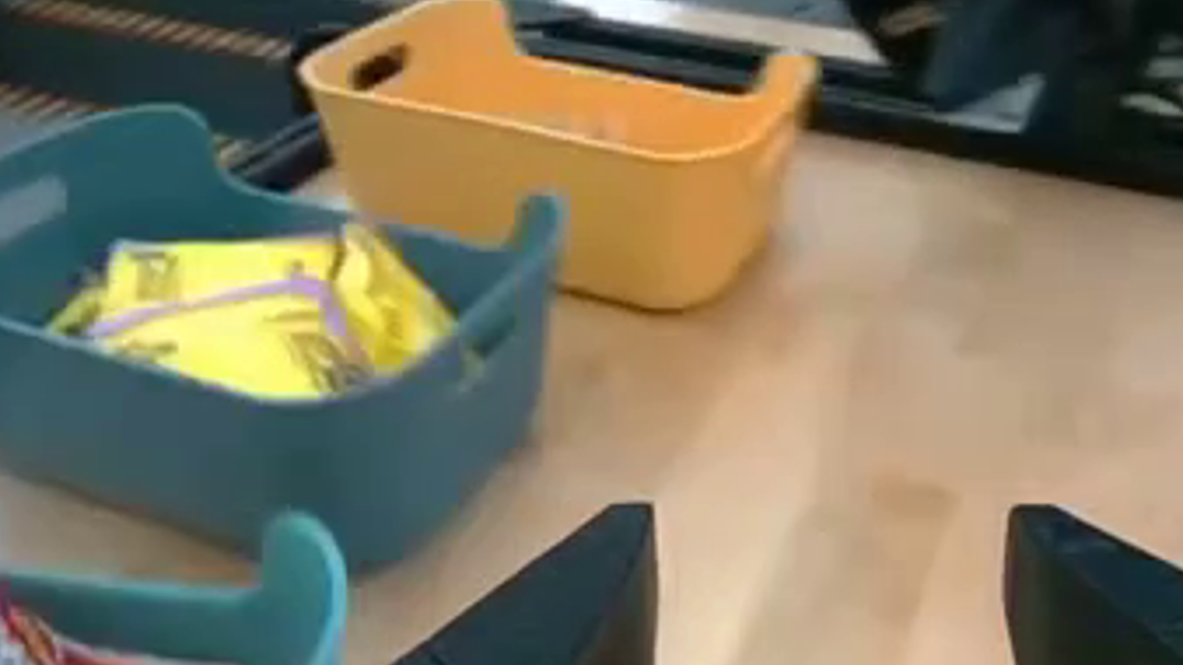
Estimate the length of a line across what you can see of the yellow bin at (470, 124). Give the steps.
Actual size ≈ 19.6 cm
Opposite edges: (316, 106), (777, 191)
Size in pixels = √((777 − 316)² + (191 − 106)²) = 469 px
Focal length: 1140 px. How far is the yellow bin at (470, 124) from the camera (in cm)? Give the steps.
Distance from the camera = focal length × actual size ÷ size in pixels = 1140 × 19.6 ÷ 469 = 47.6 cm
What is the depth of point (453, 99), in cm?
57.0
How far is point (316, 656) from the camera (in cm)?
25.0
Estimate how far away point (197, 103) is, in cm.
260.7
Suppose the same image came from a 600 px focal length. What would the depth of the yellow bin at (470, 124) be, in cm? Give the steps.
Distance from the camera = focal length × actual size ÷ size in pixels = 600 × 19.6 ÷ 469 = 25.1 cm
